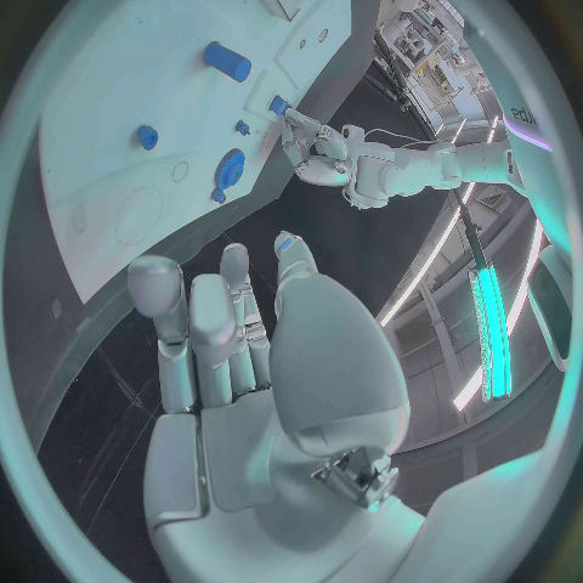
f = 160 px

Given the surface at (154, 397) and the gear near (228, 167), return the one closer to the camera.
The gear near (228, 167).
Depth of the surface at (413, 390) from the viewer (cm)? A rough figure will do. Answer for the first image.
Approximately 214 centimetres.
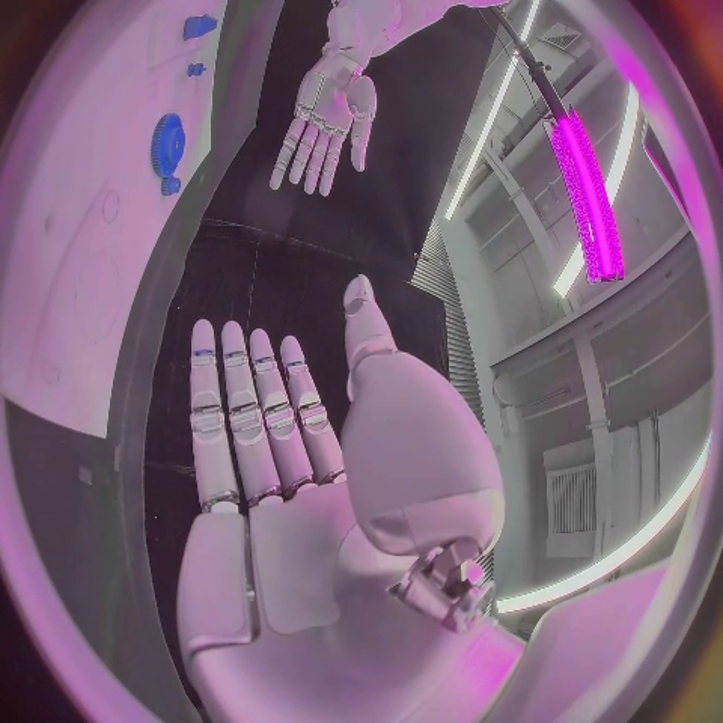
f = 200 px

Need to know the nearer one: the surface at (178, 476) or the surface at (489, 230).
The surface at (178, 476).
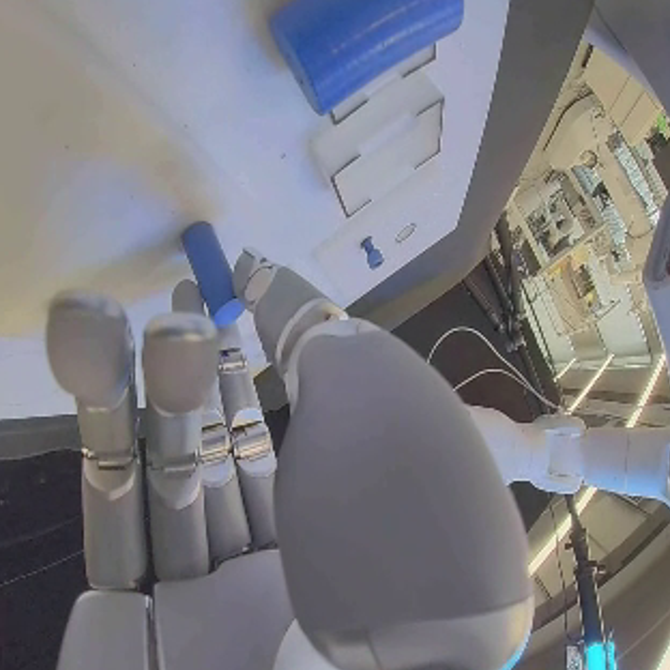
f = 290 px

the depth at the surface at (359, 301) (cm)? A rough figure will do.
Approximately 38 centimetres.
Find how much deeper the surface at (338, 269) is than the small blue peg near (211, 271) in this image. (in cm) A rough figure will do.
Approximately 15 centimetres.
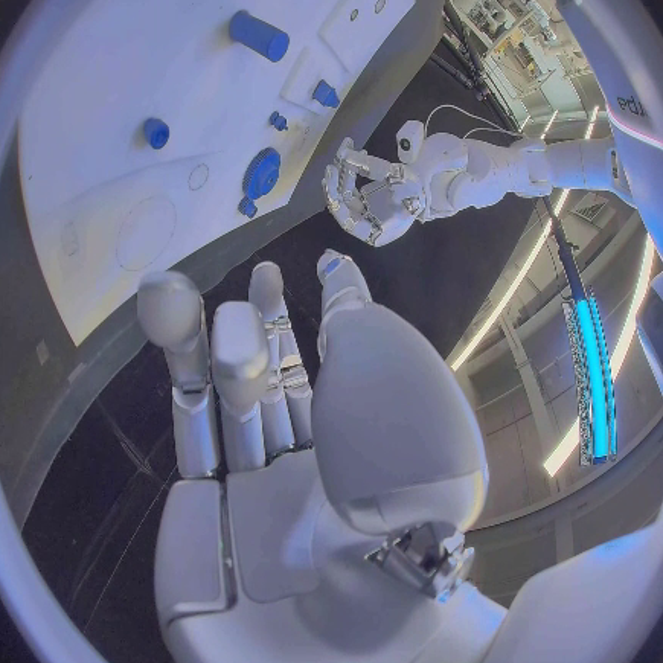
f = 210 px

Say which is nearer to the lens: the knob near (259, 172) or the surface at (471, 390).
The knob near (259, 172).
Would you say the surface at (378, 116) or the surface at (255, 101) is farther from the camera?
The surface at (378, 116).
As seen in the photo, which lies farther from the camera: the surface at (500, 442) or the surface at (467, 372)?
The surface at (467, 372).
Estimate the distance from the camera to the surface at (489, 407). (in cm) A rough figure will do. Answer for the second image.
Approximately 144 centimetres.
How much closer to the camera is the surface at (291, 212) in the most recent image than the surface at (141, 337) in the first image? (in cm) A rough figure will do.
9 centimetres.
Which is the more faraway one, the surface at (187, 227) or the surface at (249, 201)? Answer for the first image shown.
The surface at (249, 201).
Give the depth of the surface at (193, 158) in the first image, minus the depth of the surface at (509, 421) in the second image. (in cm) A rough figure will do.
-129 centimetres.
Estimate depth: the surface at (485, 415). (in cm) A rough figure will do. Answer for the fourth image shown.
Approximately 247 centimetres.
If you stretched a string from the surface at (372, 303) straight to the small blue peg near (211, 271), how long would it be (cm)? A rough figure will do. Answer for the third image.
Approximately 32 centimetres.
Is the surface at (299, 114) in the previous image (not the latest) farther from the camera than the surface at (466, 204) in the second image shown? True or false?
False.
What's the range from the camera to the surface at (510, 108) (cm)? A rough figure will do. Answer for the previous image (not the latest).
Approximately 19 centimetres.
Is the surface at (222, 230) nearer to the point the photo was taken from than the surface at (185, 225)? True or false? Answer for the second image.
False.
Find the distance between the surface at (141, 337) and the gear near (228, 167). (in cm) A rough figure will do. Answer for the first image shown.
Approximately 75 centimetres.
